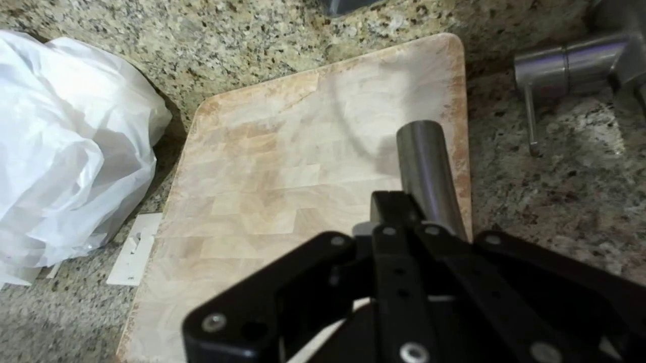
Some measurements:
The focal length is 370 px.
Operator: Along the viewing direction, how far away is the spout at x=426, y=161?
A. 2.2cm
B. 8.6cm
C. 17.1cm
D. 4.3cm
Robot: C.
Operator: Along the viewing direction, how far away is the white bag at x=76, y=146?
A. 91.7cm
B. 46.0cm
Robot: B.
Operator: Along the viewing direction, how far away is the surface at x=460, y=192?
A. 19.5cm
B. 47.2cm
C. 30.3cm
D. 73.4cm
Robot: C.
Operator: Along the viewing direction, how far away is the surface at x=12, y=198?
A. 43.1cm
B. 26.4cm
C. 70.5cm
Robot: A.
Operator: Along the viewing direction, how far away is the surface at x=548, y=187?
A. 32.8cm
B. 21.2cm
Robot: A.
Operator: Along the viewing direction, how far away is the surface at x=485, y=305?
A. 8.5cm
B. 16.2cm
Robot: A.
